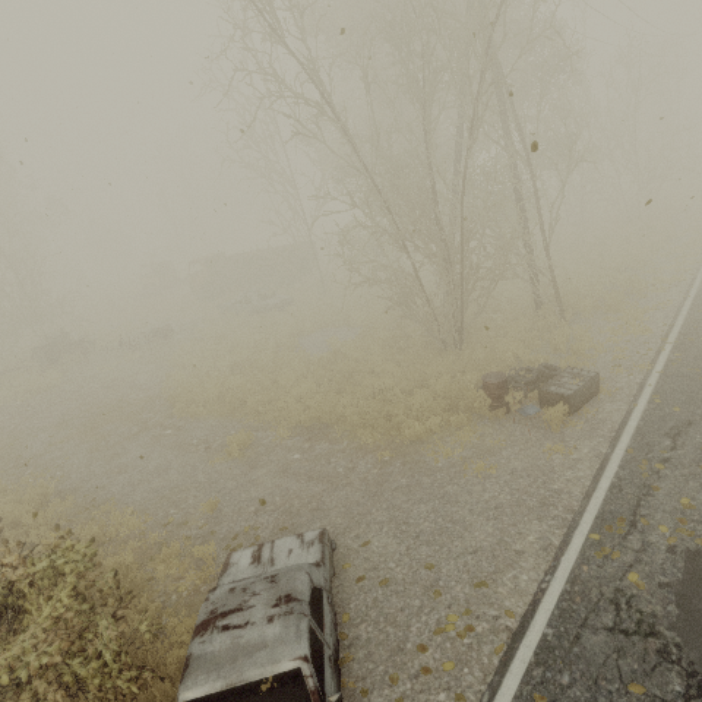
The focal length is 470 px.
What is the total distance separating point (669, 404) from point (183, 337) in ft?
71.3

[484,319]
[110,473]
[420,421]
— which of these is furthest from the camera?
[484,319]

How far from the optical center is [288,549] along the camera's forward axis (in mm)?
7289

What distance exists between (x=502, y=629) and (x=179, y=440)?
33.7 ft

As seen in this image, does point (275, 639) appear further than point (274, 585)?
No

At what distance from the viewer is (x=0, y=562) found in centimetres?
604

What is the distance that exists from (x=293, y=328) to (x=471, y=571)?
1491cm

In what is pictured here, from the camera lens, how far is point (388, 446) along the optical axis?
35.4 feet

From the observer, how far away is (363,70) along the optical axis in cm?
1059

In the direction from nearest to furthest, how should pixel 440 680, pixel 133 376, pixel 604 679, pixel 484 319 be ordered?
pixel 604 679 < pixel 440 680 < pixel 484 319 < pixel 133 376

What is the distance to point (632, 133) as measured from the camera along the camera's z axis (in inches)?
964

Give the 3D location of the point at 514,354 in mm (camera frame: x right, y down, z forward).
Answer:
(4596, 97, 12714)

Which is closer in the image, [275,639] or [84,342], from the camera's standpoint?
[275,639]

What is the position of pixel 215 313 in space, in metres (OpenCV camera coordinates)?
(-7.50, -2.15, 27.29)

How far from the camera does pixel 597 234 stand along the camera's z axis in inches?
998

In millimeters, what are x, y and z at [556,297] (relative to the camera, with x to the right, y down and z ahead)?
(6608, -1713, 14353)

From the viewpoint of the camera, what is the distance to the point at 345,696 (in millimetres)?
5693

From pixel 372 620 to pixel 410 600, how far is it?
585mm

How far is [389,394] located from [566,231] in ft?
68.3

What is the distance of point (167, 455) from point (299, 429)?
3.54m

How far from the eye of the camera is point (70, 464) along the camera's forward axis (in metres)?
13.9

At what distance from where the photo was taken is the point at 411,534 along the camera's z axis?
7.81m

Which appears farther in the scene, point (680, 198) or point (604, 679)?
point (680, 198)
